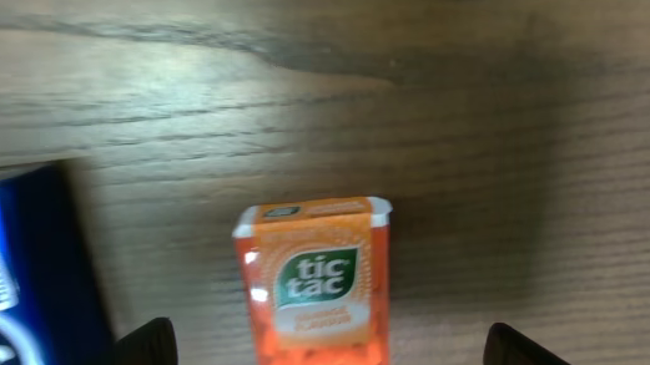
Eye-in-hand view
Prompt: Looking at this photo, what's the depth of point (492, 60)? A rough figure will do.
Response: approx. 0.11 m

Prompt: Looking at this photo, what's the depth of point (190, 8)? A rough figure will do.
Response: approx. 0.10 m

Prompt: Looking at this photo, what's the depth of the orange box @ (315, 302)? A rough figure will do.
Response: approx. 0.10 m

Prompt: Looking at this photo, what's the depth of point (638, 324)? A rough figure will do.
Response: approx. 0.13 m

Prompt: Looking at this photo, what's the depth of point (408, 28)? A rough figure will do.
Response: approx. 0.10 m

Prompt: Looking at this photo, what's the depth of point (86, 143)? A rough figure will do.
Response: approx. 0.10 m

